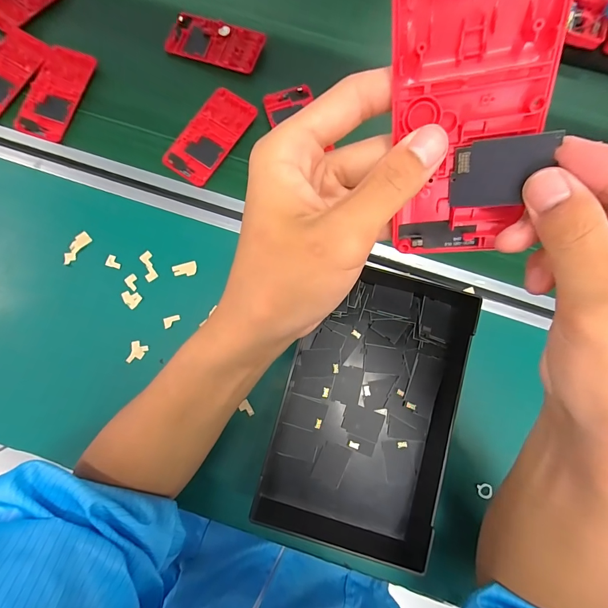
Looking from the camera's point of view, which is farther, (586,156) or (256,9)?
(256,9)

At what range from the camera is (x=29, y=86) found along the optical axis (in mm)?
427

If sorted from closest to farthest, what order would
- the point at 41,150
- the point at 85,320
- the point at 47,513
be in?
the point at 47,513
the point at 41,150
the point at 85,320

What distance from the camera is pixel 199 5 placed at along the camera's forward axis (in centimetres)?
48.1

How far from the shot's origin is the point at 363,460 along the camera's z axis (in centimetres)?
34.5

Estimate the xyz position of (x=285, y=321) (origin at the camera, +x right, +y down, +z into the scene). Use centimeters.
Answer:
(-0.9, 0.8, 15.9)

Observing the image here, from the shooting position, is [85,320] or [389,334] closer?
[389,334]

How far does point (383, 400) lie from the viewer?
0.35 meters

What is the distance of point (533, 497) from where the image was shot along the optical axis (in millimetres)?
211

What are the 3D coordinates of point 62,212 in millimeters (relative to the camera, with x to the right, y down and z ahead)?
(-419, -159, 585)

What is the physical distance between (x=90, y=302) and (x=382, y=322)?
0.68 m

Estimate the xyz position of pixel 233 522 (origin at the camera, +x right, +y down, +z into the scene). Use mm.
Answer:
(-74, 228, 349)

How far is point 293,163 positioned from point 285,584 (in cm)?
41.3

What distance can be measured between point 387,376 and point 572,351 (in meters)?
0.23

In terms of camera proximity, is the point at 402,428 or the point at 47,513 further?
the point at 402,428

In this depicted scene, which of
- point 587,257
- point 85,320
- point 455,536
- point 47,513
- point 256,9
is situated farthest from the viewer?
point 85,320

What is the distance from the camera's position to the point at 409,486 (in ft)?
1.13

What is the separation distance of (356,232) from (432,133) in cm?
5.5

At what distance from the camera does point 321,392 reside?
35.7 centimetres

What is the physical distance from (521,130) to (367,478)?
1.049 feet

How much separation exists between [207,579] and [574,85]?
750 mm

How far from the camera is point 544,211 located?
146 mm

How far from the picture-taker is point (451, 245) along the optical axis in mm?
187
